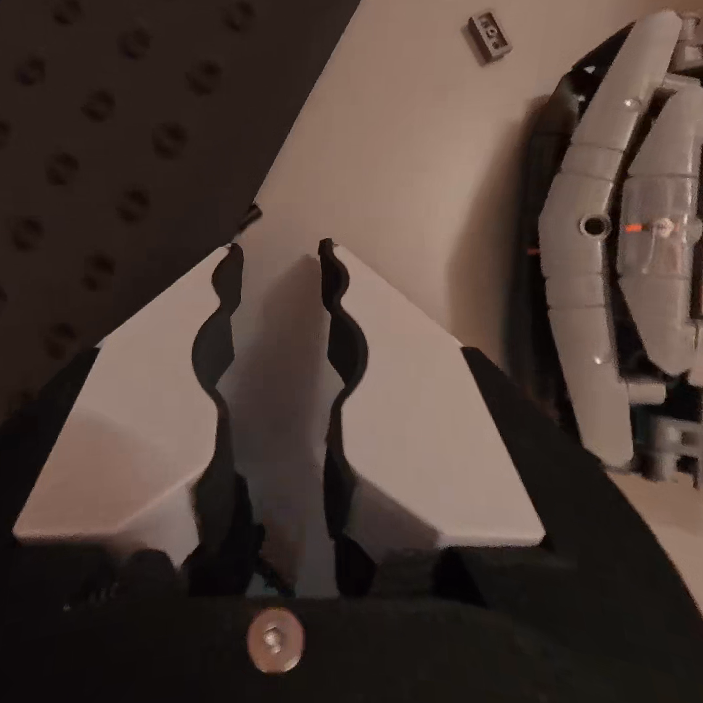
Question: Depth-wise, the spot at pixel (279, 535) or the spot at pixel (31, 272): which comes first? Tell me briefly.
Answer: Looks like the spot at pixel (31, 272).

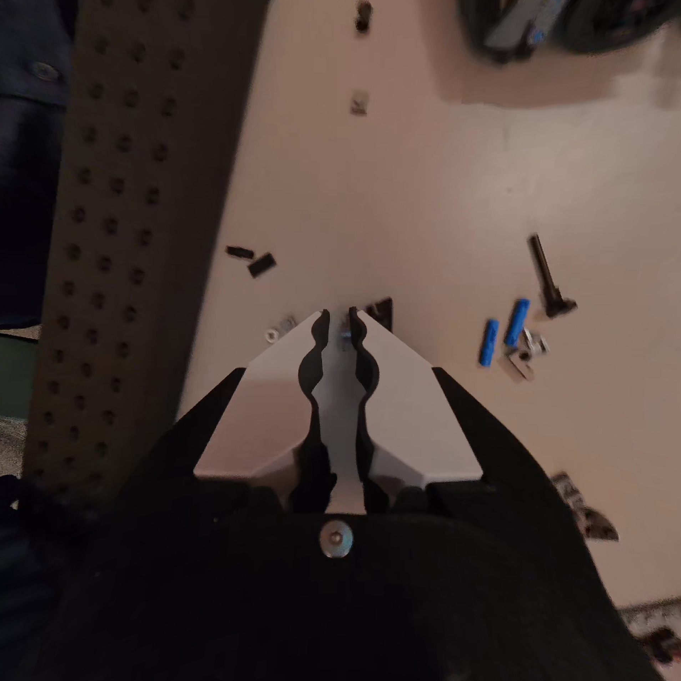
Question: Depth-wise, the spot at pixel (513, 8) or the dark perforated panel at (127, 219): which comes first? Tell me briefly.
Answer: Looks like the spot at pixel (513, 8).

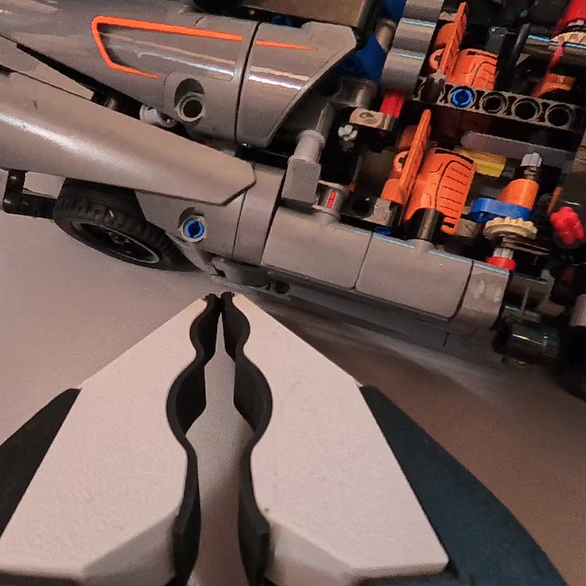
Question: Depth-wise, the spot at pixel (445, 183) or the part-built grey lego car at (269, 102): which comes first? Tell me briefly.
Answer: Looks like the part-built grey lego car at (269, 102).

